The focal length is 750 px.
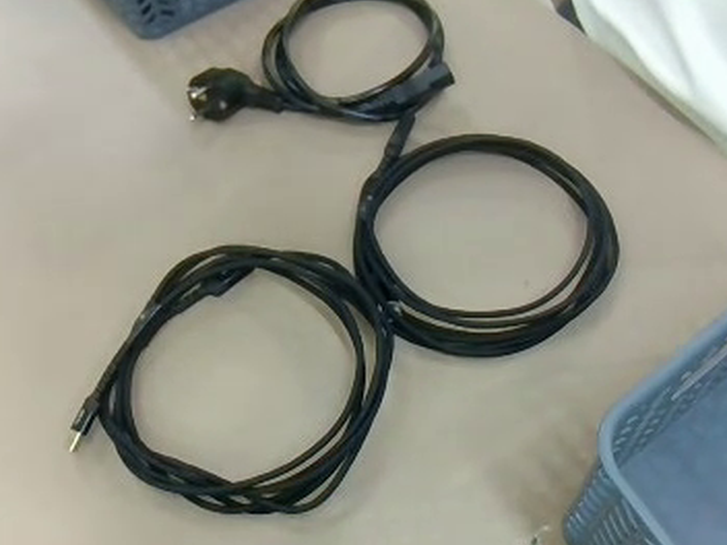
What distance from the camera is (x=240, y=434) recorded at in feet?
1.360

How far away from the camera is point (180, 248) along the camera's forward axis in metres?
0.484

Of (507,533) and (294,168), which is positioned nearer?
(507,533)

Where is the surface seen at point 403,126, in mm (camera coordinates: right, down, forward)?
(28, -101, 513)

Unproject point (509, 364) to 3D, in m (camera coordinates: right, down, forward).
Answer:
(0.086, 0.053, 0.431)

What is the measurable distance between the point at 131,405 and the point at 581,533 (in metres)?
0.266

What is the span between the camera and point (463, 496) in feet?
1.281

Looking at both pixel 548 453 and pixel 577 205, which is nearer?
pixel 548 453

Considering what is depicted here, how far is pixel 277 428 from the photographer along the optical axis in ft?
1.363

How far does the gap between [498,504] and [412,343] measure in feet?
0.356

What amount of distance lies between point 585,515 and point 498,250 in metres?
0.194

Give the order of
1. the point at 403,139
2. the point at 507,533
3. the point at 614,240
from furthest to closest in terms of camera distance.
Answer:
1. the point at 403,139
2. the point at 614,240
3. the point at 507,533

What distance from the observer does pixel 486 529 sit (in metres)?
0.380

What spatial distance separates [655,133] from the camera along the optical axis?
0.525 meters

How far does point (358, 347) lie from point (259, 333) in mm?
65

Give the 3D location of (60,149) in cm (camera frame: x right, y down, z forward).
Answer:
(-23.1, -10.0, 54.1)

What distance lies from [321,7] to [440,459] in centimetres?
39.7

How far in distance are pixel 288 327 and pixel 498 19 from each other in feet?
1.069

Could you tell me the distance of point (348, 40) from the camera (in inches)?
23.08

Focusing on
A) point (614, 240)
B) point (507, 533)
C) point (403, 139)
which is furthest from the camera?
point (403, 139)

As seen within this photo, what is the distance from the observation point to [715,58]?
0.479m

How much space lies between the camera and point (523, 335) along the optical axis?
0.429 m
